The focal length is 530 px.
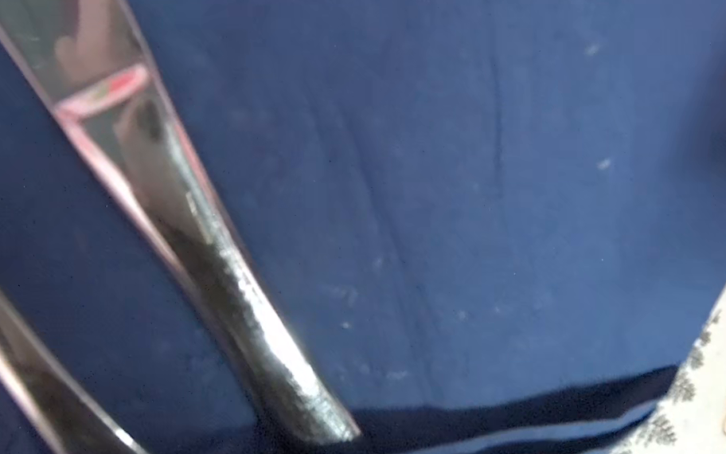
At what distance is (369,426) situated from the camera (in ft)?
0.28

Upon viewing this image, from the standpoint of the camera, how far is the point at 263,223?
0.07 metres

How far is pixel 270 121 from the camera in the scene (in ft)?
0.23

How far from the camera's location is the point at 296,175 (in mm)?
72

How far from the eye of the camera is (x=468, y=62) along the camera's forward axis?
0.247 ft

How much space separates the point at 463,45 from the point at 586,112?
0.97 inches

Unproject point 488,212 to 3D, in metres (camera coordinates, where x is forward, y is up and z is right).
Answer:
(0.083, 0.002, 0.020)

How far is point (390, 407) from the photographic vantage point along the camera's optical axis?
0.09 meters

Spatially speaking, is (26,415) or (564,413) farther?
(564,413)

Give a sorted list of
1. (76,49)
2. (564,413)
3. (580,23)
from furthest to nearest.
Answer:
(564,413) > (580,23) > (76,49)

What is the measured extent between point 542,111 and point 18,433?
0.08 metres

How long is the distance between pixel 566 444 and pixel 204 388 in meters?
0.07

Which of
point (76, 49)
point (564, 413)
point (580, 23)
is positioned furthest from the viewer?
point (564, 413)

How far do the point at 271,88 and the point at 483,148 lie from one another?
0.03 m

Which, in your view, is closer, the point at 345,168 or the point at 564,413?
the point at 345,168

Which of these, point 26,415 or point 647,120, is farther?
point 647,120

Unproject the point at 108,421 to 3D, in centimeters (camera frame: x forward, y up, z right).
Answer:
(7.0, -2.4, -3.4)

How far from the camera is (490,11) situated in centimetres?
7.5

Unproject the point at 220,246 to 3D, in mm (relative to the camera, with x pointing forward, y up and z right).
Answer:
(70, -3, -18)

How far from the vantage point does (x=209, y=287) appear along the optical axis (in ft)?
0.23

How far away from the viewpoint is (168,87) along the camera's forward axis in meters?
0.06

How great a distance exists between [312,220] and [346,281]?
0.034 feet
